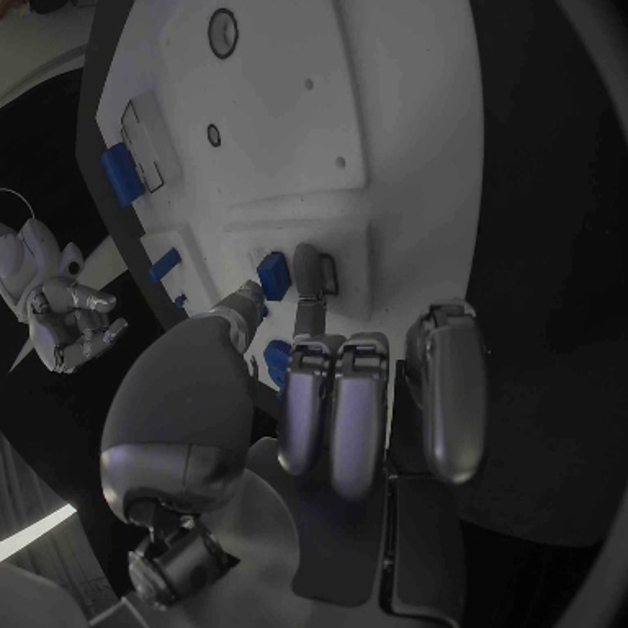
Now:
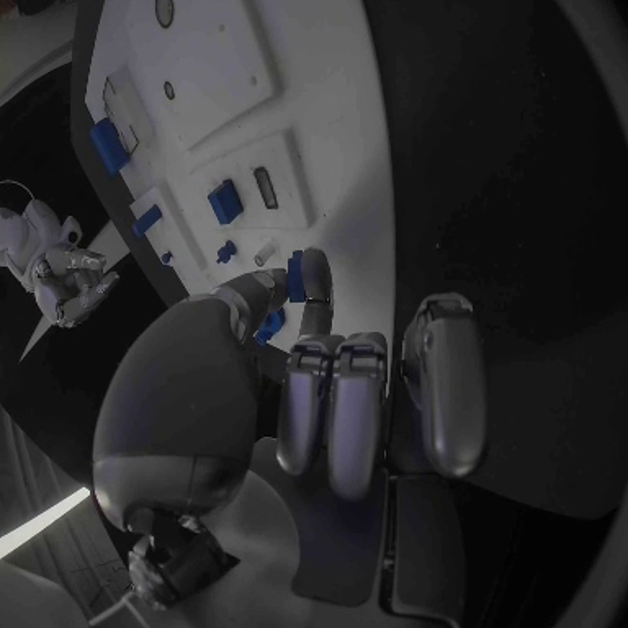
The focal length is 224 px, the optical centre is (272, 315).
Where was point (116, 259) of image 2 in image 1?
[112, 276]
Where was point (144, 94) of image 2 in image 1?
[174, 127]
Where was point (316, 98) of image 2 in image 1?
[406, 201]
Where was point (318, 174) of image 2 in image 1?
[389, 273]
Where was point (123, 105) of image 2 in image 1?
[147, 137]
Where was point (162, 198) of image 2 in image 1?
[183, 243]
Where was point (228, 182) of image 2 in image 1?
[278, 255]
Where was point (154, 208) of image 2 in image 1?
[172, 252]
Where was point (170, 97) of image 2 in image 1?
[215, 143]
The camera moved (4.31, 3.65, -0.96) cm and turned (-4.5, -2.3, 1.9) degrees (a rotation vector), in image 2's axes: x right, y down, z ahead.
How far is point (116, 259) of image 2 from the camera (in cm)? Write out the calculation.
Match in image 1: (112, 276)
Lens distortion: too large to triangulate
Depth ≈ 134.6 cm
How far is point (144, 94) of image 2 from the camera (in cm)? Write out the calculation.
Match in image 1: (174, 127)
Lens distortion: too large to triangulate
Depth ≈ 15.5 cm
